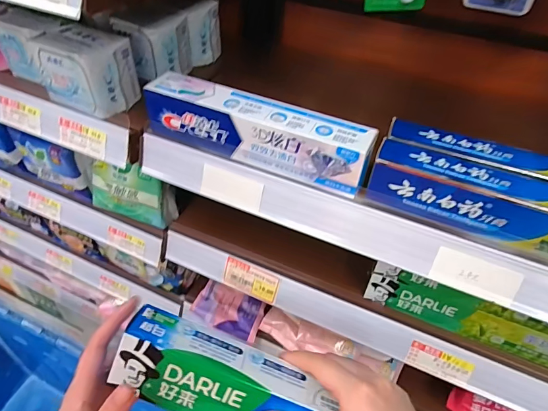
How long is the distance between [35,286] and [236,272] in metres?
0.754

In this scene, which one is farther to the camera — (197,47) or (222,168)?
(197,47)

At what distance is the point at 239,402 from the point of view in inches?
11.99

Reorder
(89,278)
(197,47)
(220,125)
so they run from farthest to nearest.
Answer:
(89,278)
(197,47)
(220,125)

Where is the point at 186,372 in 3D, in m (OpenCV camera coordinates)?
(-0.069, 0.132, 0.302)

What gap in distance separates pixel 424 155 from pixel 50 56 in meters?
0.364

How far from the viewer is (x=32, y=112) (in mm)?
431

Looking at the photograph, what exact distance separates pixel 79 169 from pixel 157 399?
340 millimetres

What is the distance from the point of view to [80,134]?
41.4 centimetres

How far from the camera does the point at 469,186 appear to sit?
0.930 feet

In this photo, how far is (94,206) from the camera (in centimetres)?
54.7

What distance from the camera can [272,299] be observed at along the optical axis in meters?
0.461

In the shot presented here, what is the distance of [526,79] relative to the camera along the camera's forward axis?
0.458 metres

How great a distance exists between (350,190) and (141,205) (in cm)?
30.7

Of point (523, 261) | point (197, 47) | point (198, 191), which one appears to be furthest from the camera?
point (197, 47)

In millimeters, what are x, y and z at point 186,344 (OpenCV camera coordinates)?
(-71, 113, 310)

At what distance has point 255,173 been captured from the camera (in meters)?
0.353

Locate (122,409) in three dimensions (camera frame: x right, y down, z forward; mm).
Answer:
(-110, 148, 277)

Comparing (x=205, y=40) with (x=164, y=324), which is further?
(x=205, y=40)

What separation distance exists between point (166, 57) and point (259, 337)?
40.3 centimetres

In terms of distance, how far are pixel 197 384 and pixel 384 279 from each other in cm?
21.2

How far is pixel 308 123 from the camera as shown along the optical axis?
0.324 metres

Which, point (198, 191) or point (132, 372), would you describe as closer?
point (132, 372)
